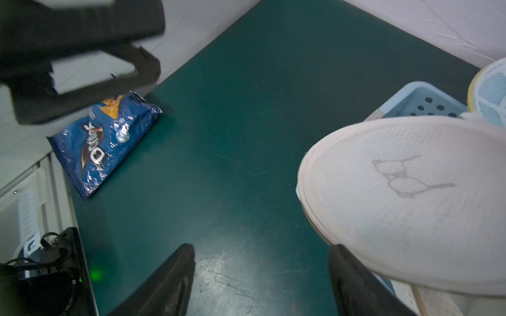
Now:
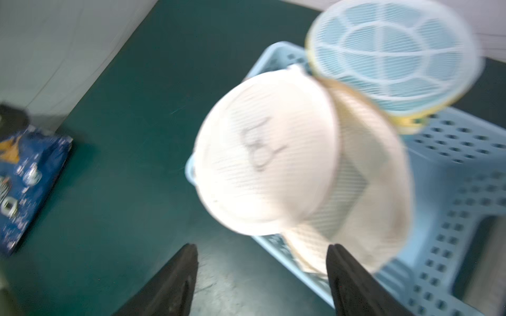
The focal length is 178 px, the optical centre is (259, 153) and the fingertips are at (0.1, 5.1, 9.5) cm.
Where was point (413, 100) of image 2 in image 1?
out of view
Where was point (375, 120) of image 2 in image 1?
out of view
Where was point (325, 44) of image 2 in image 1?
[488, 102]
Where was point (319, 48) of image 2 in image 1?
[482, 105]
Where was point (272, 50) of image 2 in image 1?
[412, 89]
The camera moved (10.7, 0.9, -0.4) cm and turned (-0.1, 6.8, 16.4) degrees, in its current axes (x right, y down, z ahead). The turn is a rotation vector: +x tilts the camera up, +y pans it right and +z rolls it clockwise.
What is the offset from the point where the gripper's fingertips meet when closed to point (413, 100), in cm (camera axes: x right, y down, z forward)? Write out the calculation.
Same point in image 1: out of view, so can't triangulate
Depth ≈ 17.4 cm
Right of the camera ≈ 15.1 cm
Down from the camera ≈ -4.9 cm
From the fingertips = (right, down, depth) - fingertips = (15.1, -4.9, 17.4) - (0.1, 5.1, 9.5) = (15.0, -10.0, 7.9) cm
Would closing now pinch that exact spot? no
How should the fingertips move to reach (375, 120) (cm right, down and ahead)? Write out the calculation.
Same point in image 1: out of view, so can't triangulate
Depth ≈ 16.0 cm
Right of the camera ≈ 10.4 cm
Down from the camera ≈ -2.8 cm
From the fingertips = (right, down, depth) - fingertips = (10.4, -2.8, 16.0) - (0.1, 5.1, 9.5) = (10.3, -7.9, 6.5) cm
Would closing now pinch that exact spot? no
